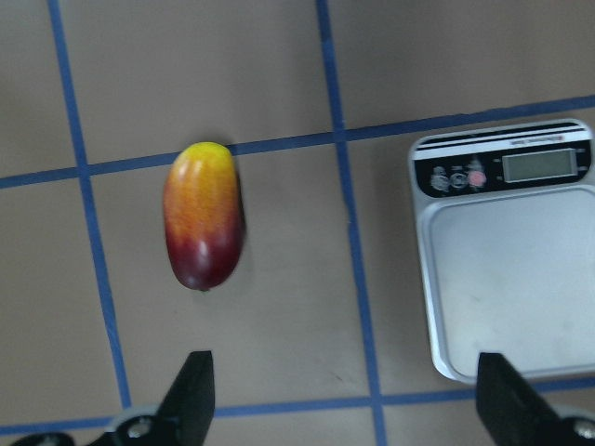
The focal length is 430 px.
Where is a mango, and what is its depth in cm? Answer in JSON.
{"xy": [203, 211], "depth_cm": 33.7}
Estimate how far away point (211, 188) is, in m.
0.34
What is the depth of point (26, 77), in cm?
38.2
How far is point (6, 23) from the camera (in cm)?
38.0
